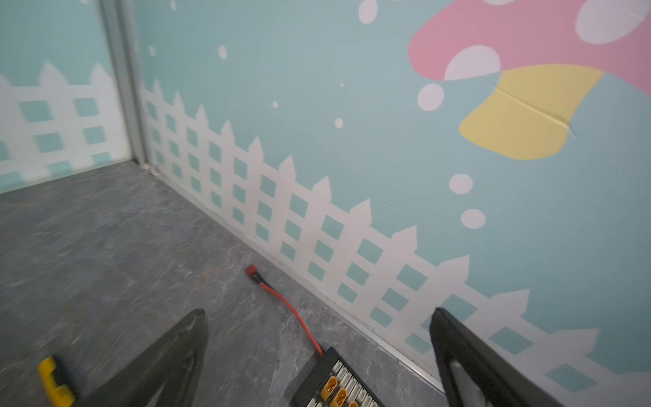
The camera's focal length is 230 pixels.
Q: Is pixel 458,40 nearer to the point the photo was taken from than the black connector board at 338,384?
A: Yes.
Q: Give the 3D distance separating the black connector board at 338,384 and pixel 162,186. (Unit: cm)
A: Around 42.1 centimeters, point to point.
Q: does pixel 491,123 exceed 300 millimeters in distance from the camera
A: No.
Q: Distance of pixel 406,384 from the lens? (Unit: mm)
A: I'd say 279 millimeters.
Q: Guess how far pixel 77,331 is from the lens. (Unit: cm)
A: Depth: 23.7 centimeters.
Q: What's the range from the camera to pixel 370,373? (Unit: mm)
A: Depth: 277 millimeters.
